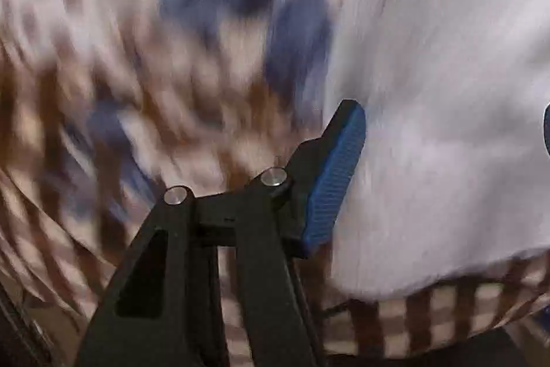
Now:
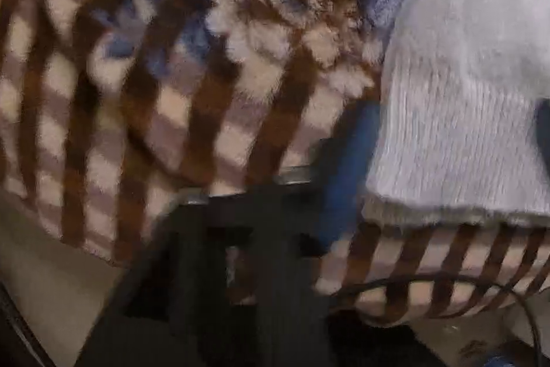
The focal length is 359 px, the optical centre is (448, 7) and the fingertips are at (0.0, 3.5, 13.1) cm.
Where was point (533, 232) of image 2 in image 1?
out of view
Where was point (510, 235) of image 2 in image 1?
[524, 265]
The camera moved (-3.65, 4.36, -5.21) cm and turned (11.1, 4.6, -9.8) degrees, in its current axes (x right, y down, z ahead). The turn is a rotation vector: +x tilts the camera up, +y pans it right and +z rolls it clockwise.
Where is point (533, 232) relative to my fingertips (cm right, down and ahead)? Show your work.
In image 1: out of view, so can't triangulate
Estimated depth ≈ 19.5 cm
Right of the camera ≈ 5.5 cm
Down from the camera ≈ 14.5 cm
Offset = (right, down, depth) - fingertips = (5.5, 14.5, 19.5) - (0.0, 3.5, 13.1) = (5.5, 11.0, 6.4) cm
Between the fingers? no
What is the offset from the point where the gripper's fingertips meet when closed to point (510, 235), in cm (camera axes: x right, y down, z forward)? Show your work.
In image 1: (524, 265)
Lens distortion: too large to triangulate
Estimated depth ≈ 18.5 cm
Right of the camera ≈ 3.8 cm
Down from the camera ≈ 13.9 cm
Offset = (right, down, depth) - fingertips = (3.8, 13.9, 18.5) - (0.0, 3.5, 13.1) = (3.8, 10.4, 5.4) cm
Between the fingers? no
